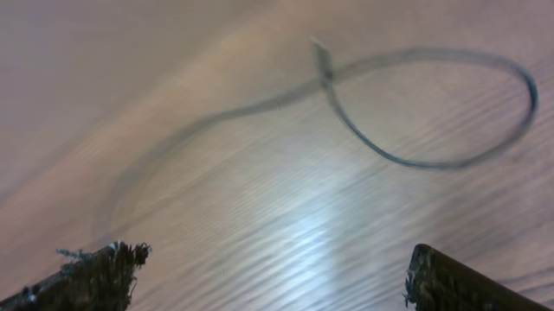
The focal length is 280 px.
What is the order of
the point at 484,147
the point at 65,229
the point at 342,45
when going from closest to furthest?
the point at 484,147
the point at 342,45
the point at 65,229

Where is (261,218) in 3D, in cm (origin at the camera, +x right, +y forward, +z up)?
(-1.4, 30.1, -7.0)

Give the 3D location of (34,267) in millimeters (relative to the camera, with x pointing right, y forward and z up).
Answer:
(-348, 403, -165)

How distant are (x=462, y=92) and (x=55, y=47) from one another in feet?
1.370

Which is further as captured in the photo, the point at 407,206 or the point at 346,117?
the point at 346,117

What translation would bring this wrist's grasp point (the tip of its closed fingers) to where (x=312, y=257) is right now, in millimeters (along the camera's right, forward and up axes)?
(37, 181, -67)

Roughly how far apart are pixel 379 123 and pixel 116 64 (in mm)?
321

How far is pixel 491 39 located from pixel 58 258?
1.914ft

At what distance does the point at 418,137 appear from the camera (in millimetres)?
266

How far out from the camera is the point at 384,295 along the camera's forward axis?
247 millimetres

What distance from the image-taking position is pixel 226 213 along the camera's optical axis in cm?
31.7

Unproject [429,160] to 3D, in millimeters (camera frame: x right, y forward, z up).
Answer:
(143, 259, -6)

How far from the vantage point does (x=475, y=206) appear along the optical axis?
0.238m

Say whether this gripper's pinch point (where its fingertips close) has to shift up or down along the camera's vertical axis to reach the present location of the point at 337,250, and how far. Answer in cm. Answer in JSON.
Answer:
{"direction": "down", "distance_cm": 5.8}

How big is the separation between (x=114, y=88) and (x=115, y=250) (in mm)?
358

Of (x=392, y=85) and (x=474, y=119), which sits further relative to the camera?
(x=392, y=85)

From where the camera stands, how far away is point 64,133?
0.404 meters

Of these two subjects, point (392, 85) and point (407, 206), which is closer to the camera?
point (407, 206)

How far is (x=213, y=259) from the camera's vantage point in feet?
1.020

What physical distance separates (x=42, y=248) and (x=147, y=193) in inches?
7.87

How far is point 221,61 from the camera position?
36.6 centimetres

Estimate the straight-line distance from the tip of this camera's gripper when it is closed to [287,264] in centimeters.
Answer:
20.3

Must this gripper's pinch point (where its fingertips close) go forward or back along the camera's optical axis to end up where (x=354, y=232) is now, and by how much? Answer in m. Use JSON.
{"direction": "forward", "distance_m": 0.172}

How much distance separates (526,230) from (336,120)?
18.3 centimetres

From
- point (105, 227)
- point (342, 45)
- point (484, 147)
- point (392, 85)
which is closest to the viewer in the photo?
point (484, 147)

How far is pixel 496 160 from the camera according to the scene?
0.789ft

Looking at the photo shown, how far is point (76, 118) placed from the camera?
1.285ft
